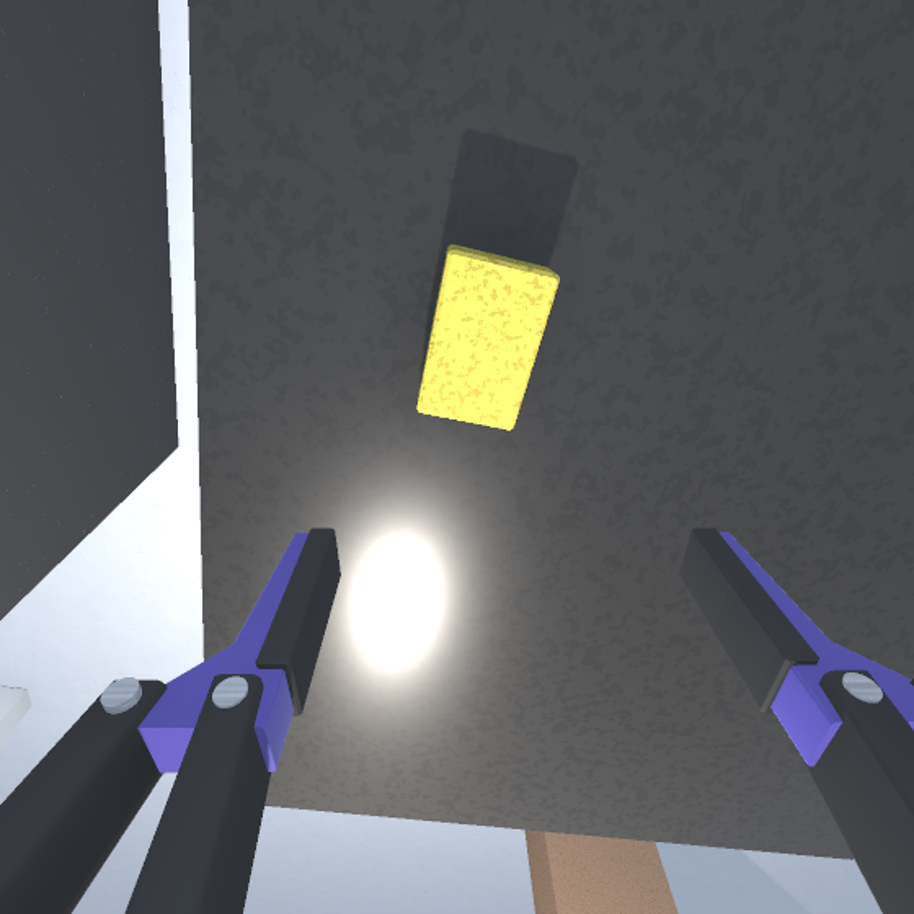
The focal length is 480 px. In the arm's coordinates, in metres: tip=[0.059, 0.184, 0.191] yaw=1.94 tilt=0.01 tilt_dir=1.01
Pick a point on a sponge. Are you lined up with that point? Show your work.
Sponge: pixel (485, 337)
Spot straight below the gripper: (473, 343)
Gap right in the image ≈ 0.006 m
Gap up in the image ≈ 0.003 m
Image right, in the arm's axes = (cos(yaw), sin(yaw)) = (cos(1.94), sin(1.94)) = (-0.361, 0.933)
Image up, in the arm's axes = (-sin(yaw), cos(yaw)) = (-0.933, -0.361)
Move = gap right * image right + gap up * image up = 0.006 * (-0.361, 0.933) + 0.003 * (-0.933, -0.361) = (-0.005, 0.005) m
Target = tip + move = (0.059, 0.184) + (-0.005, 0.005) = (0.054, 0.189) m
Length of the move = sqrt((-0.005)^2 + 0.005^2) = 0.007 m
Lined up (within 0.02 m)? 0.007 < 0.02, so yes
